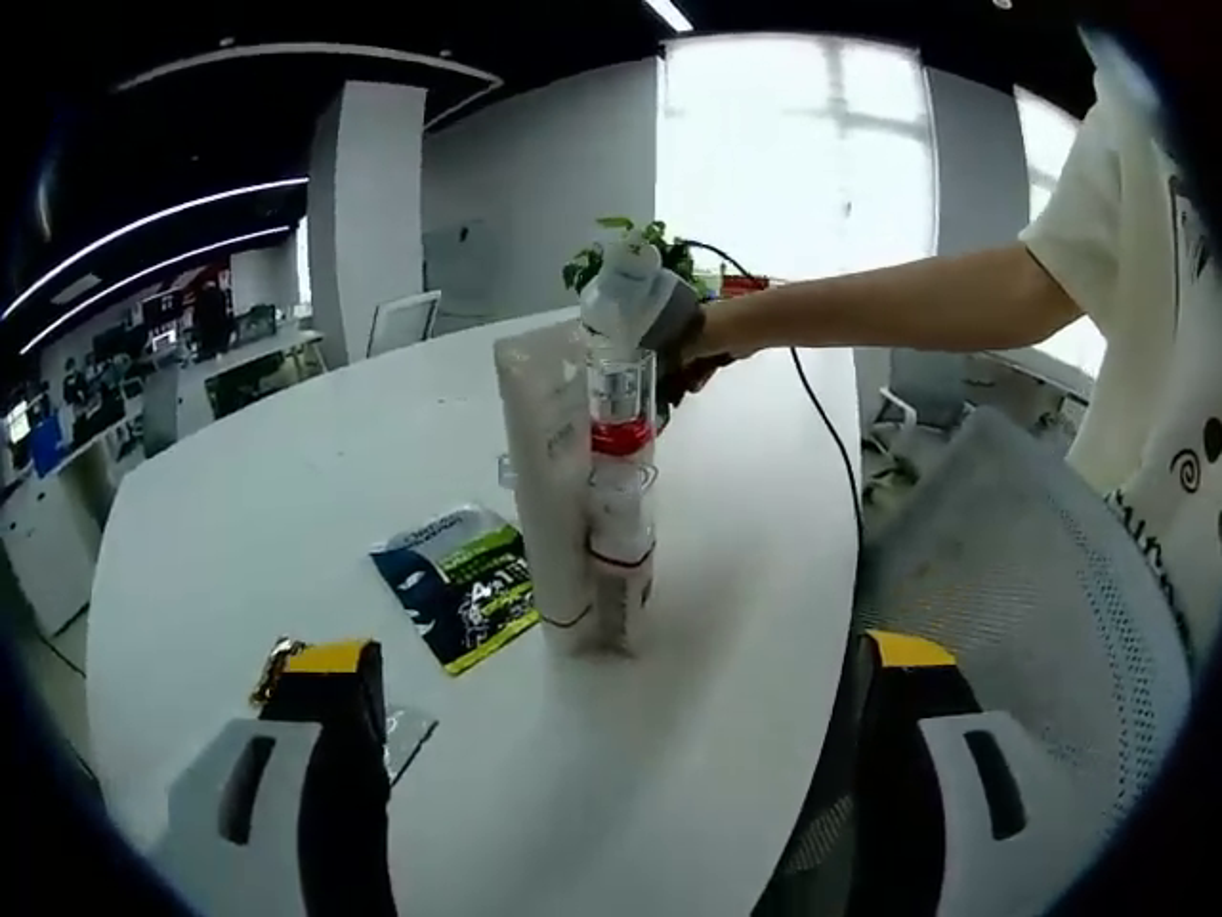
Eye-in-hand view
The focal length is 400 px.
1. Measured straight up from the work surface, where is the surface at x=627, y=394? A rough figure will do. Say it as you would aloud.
six inches
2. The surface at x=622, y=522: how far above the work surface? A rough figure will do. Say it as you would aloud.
four inches
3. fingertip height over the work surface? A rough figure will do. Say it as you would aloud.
four inches
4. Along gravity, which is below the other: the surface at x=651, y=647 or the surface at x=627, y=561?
the surface at x=651, y=647
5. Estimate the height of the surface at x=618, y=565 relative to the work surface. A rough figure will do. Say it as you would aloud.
three inches
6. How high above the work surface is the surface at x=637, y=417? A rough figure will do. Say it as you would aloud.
five inches
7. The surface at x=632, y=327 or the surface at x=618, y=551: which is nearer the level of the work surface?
the surface at x=618, y=551
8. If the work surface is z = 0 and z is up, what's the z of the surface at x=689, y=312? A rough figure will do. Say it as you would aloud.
seven inches
